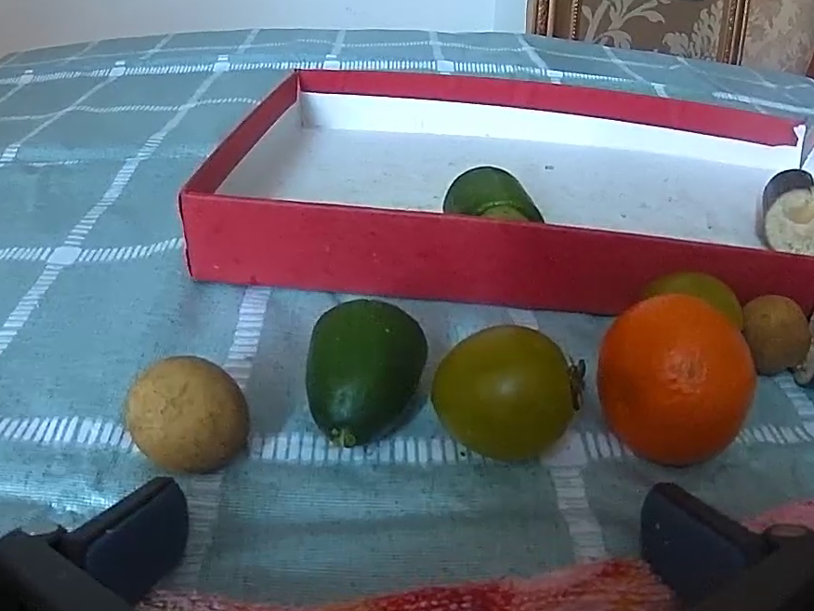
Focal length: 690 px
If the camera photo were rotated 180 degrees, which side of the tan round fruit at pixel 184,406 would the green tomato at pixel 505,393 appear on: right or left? left
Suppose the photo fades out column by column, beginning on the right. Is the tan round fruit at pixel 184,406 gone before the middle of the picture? no
